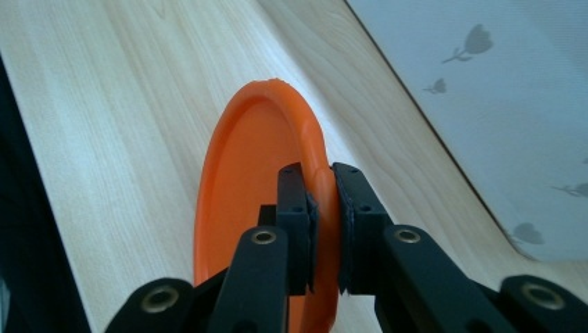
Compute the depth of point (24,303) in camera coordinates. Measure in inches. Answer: 7.5 inches
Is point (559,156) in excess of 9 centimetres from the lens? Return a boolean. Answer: true
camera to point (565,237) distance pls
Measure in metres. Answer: 0.199 metres
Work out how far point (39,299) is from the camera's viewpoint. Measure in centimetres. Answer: 19.3 centimetres
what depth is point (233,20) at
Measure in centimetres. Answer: 27.8 centimetres
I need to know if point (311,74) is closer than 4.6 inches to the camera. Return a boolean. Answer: false
